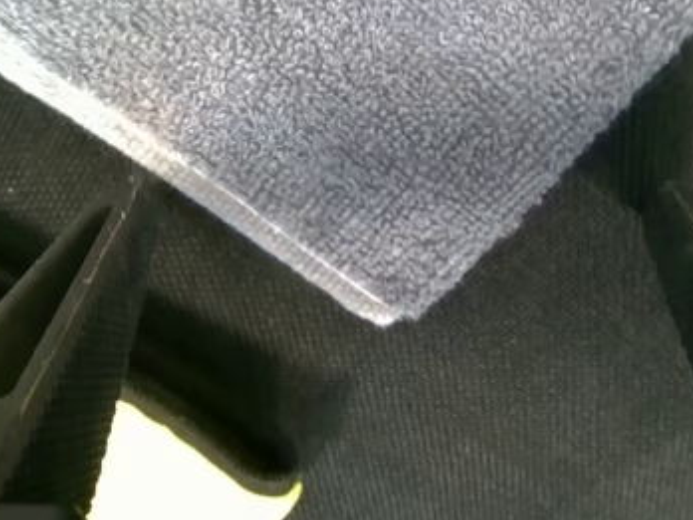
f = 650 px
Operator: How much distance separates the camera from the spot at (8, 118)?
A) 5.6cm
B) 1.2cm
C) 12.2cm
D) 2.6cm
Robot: C
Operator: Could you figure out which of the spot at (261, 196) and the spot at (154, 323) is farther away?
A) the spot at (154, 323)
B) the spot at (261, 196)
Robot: A
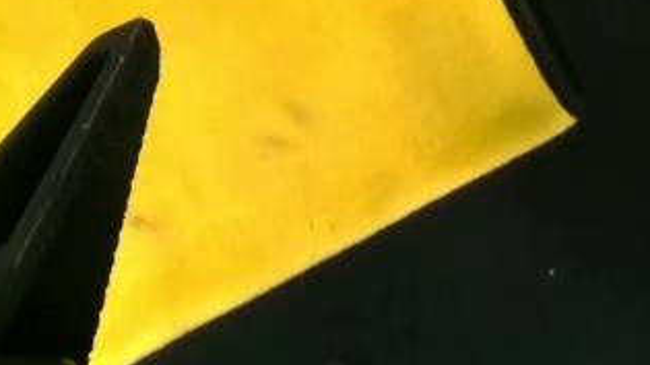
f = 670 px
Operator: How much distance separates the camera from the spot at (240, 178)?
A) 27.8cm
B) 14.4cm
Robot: A
